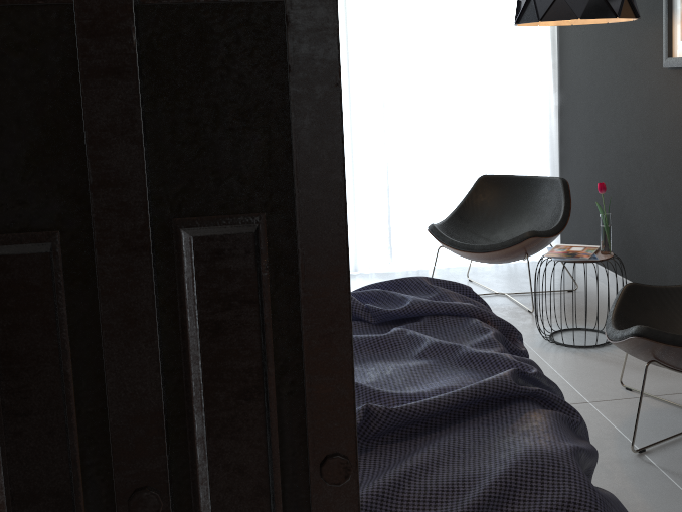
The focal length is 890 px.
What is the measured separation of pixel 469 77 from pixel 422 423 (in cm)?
416

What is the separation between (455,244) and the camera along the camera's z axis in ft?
16.7

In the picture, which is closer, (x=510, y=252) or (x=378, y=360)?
(x=378, y=360)

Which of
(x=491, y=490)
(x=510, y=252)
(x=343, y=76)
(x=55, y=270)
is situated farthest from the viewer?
(x=343, y=76)

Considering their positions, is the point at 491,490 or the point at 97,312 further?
the point at 491,490

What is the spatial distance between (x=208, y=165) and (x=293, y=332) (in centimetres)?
13

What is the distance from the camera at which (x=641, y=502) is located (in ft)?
9.24

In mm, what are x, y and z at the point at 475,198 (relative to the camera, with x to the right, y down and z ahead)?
(856, -366, 5622)

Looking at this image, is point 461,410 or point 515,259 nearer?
point 461,410

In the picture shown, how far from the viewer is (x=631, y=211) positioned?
5.07m

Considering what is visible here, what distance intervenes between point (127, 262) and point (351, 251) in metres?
5.57

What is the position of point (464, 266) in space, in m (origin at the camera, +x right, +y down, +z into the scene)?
(0.86, 0.07, 6.21)

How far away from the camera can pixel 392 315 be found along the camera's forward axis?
2889 mm

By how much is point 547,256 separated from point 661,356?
1282 millimetres

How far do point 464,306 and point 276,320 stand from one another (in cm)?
227

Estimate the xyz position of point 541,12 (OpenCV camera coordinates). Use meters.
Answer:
(0.92, -1.11, 3.96)

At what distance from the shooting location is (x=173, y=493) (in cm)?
63

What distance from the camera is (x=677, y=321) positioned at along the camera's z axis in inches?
140

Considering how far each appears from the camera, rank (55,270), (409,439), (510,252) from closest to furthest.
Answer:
(55,270) < (409,439) < (510,252)

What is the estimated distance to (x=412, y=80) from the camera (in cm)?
593

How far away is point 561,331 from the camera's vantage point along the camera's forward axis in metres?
4.28

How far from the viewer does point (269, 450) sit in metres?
0.63

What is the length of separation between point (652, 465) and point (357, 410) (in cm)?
143
